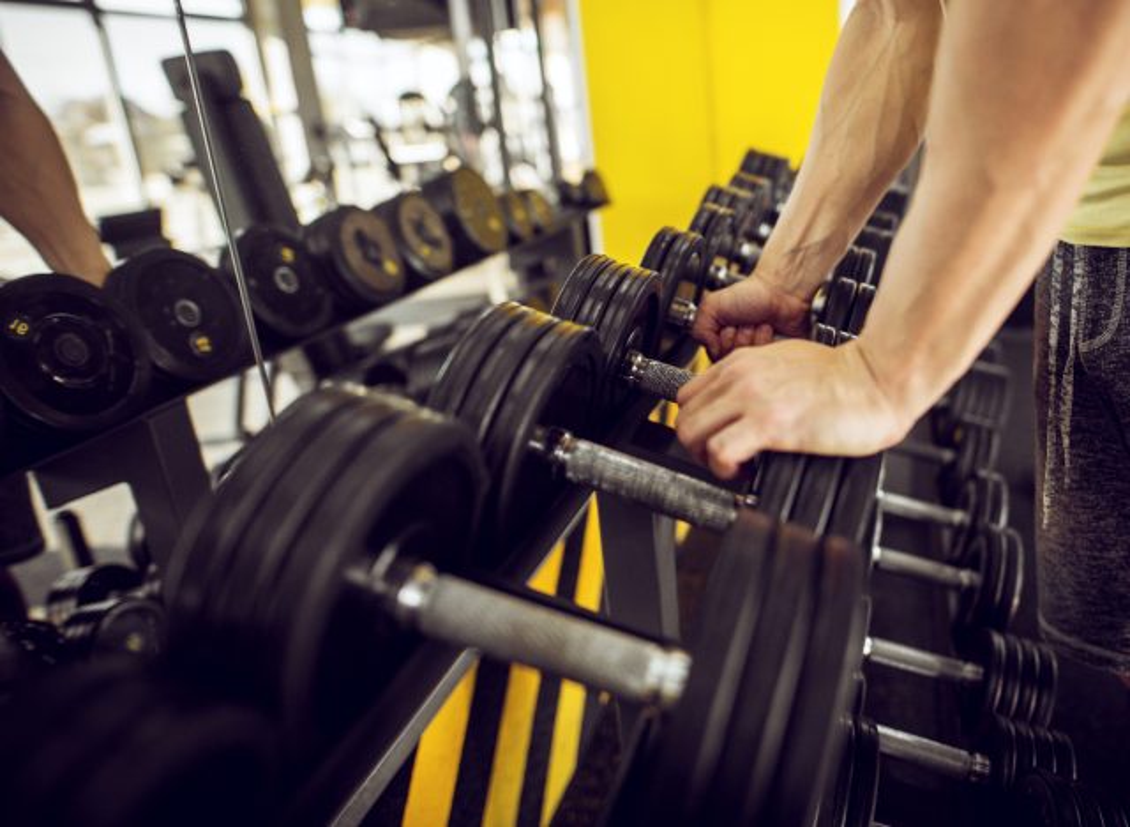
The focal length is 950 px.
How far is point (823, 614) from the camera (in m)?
0.348
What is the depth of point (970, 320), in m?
0.382
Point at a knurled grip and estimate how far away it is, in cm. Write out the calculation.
Location: (551, 642)
Edge pixels: (410, 585), (685, 681)
Size in pixels = √((685 - 410)² + (681 - 585)²) = 291 px
Physical size ≈ 11.0 cm
Depth = focal length × physical size / size in pixels = 950 × 11.0 / 291 = 35.9 cm
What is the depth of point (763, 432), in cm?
42.4
